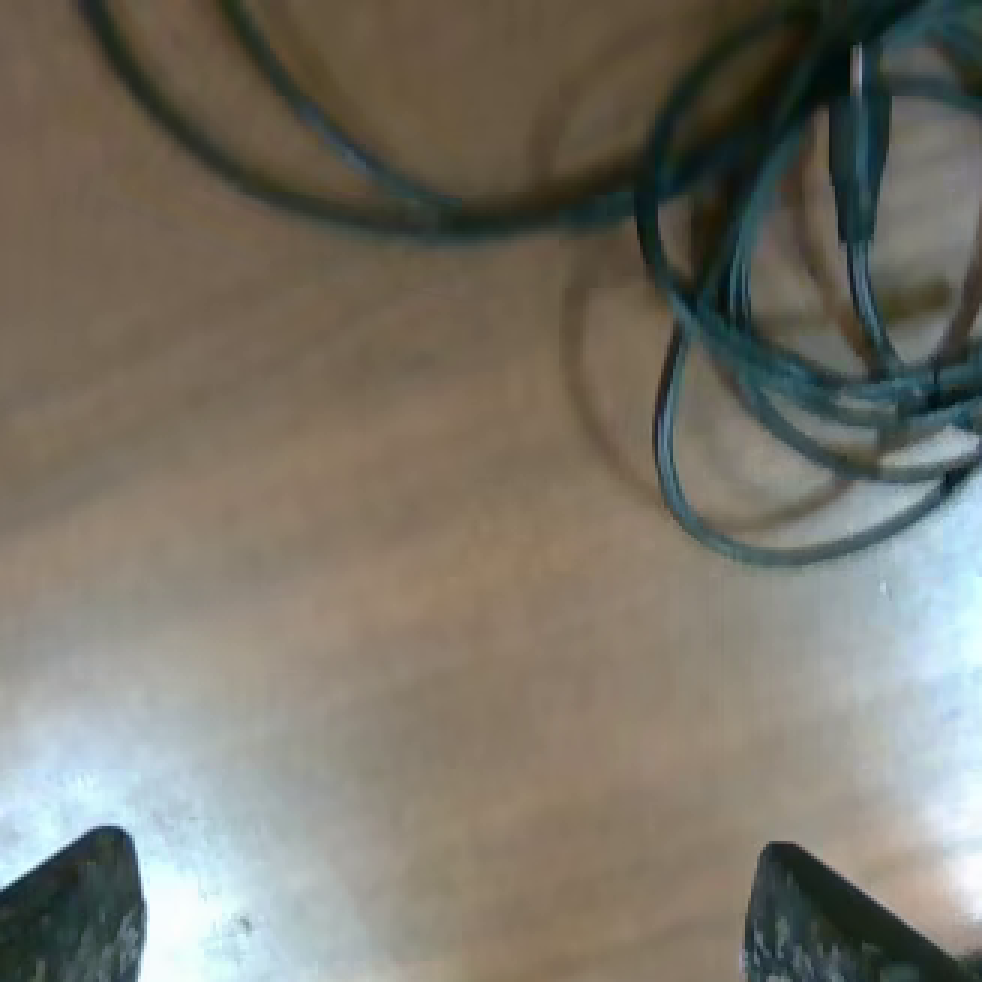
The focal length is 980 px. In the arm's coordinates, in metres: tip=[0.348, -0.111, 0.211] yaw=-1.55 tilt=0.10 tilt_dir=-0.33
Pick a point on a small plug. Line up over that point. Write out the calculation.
Small plug: pixel (860, 109)
Where the gripper would land: (439, 397)
Error right in the image ≈ 0.117 m
Error up in the image ≈ 0.084 m
Image right, in the arm's axes = (cos(yaw), sin(yaw)) = (cos(-1.55), sin(-1.55)) = (0.021, -1.000)
Image up, in the arm's axes = (-sin(yaw), cos(yaw)) = (1.000, 0.021)
Move = error right × image right + error up × image up = 0.117 × (0.021, -1.000) + 0.084 × (1.000, 0.021) = (0.086, -0.115) m
Target = tip + move = (0.348, -0.111) + (0.086, -0.115) = (0.434, -0.226) m
Distance to move = √(0.086² + (-0.115)²) = 0.144 m
Lined up before the move (within 0.02 m)? 0.144 ≥ 0.02, so no
